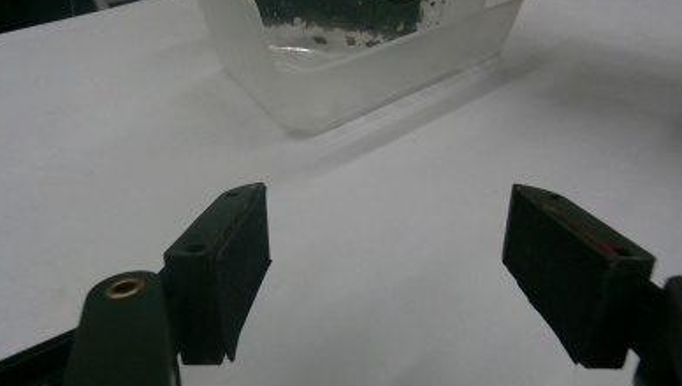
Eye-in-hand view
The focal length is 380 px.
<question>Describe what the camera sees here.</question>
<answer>Two dark gripper fingers reach in from the lower part of the view over a plain white surface. Beyond them, near the top, is a translucent container with something dark green and white inside. The gap between the fingers is empty.</answer>
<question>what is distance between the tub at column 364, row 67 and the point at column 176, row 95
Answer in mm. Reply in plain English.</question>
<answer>147 millimetres</answer>
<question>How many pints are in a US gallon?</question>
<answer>There are eight US pints in one US gallon.</answer>
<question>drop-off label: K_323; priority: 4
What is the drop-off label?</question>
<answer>K_323</answer>
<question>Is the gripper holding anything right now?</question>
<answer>No, it's empty.</answer>
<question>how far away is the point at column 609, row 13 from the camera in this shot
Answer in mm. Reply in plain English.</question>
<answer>Looks like 388 millimetres.</answer>
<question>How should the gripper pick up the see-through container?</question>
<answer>Grip one of its walls gently and keep it level so the contents don't spill out.</answer>
